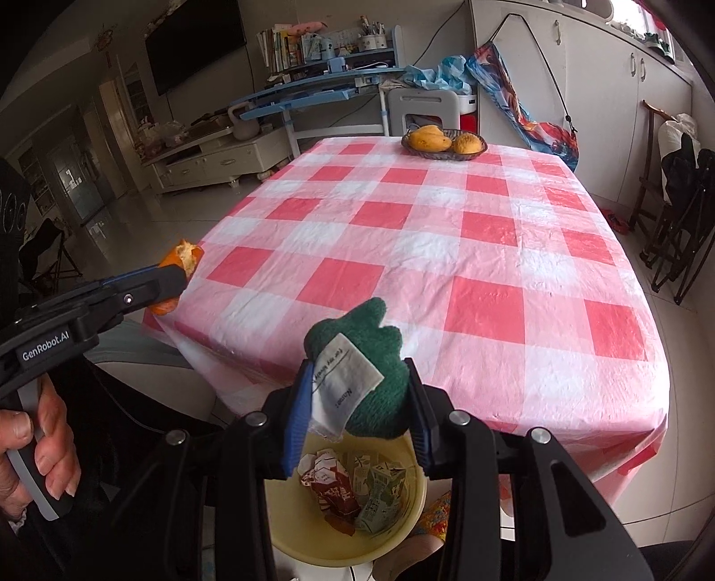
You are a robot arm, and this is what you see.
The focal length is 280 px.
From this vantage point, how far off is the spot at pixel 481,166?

34.5 cm

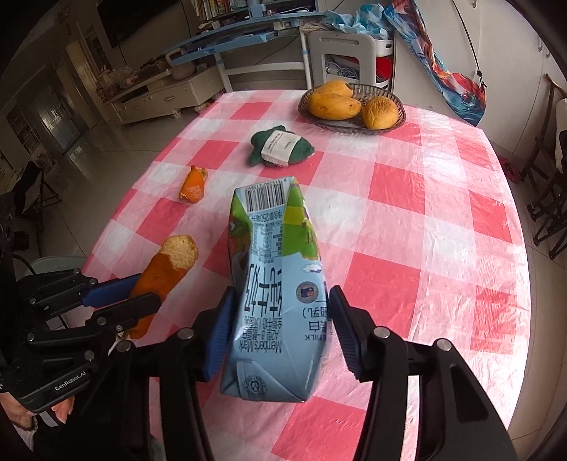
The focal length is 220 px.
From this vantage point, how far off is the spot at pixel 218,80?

116.6 cm

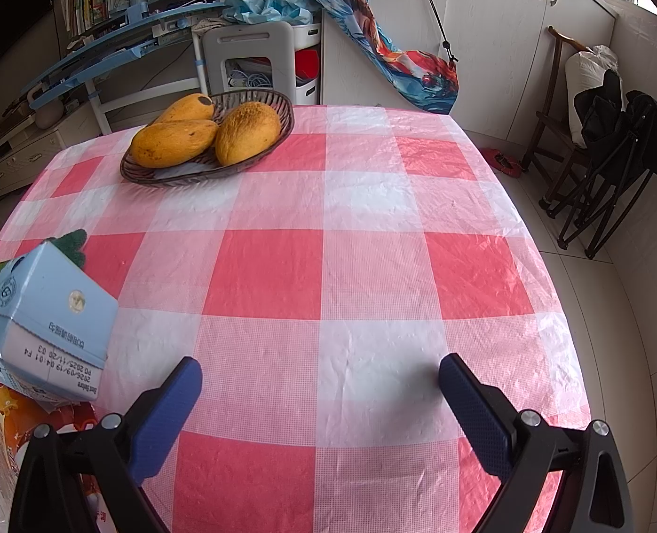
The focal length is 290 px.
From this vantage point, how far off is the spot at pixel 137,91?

95.5 cm

